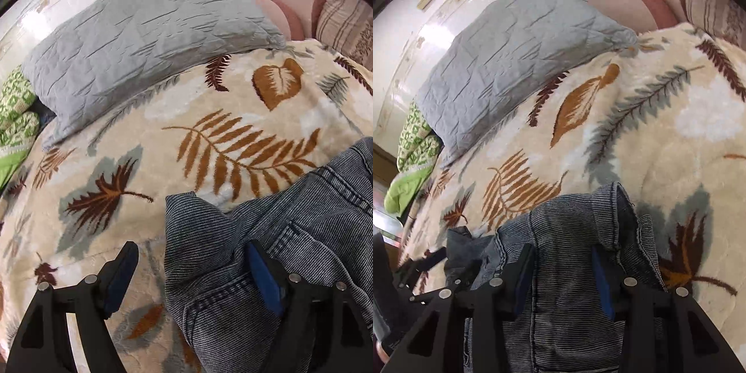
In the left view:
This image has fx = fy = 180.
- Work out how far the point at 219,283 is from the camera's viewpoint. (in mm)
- about 95 mm
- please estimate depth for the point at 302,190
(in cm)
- about 11.4 cm
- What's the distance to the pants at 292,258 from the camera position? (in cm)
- about 9.1 cm
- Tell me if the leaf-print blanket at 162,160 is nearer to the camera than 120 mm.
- no
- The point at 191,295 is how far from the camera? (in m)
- about 0.092 m
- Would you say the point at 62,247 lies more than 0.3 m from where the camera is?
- no
